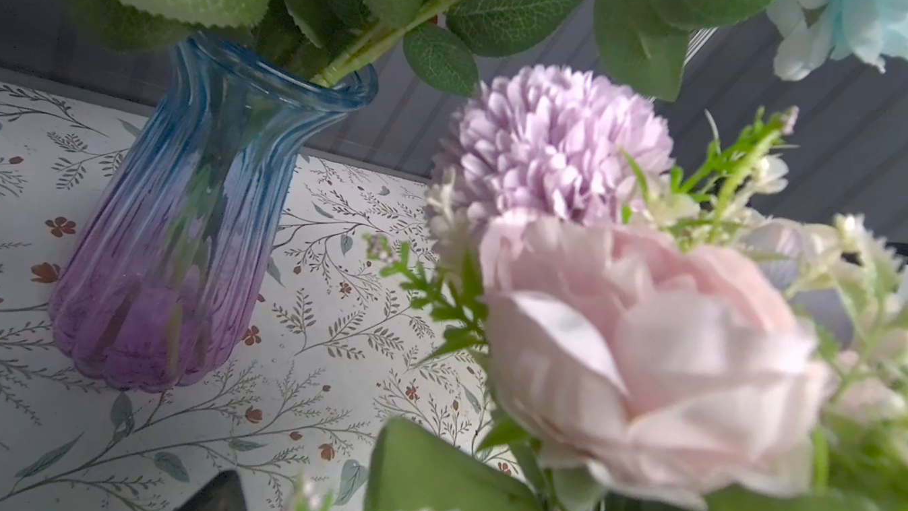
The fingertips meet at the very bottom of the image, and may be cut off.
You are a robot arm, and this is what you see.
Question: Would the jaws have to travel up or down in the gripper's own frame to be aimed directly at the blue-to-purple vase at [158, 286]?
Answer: Go down.

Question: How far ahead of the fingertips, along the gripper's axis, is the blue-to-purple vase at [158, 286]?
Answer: 14.5 centimetres in the pointing direction.

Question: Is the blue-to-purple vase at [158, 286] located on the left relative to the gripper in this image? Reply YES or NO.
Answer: YES.

